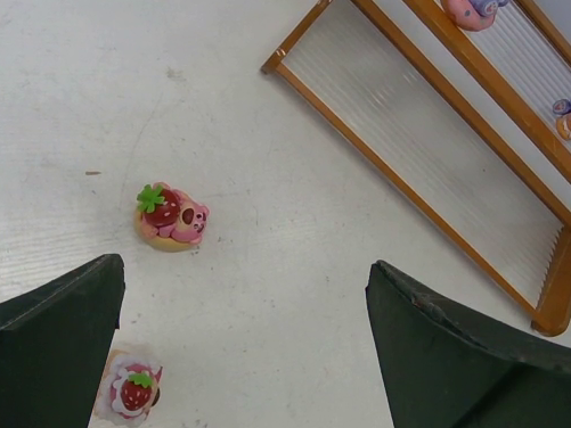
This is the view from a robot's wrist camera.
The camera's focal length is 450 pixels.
The depth at point [160, 383] is 37 cm.
Point [406, 165] and point [374, 29] sit about 18 cm from each other.
Looking through the camera, point [213, 157] is about 44 cm away.
Point [419, 76] has a depth from the camera of 60 cm.
Of point [406, 165] and point [454, 324], the more remote from the camera is point [406, 165].
Measured from the camera, point [324, 108] is 49 cm away.
Going straight from point [324, 108] to point [454, 324] covers 42 cm.
The distance separating point [213, 157] and point [160, 383] is roughly 21 cm.
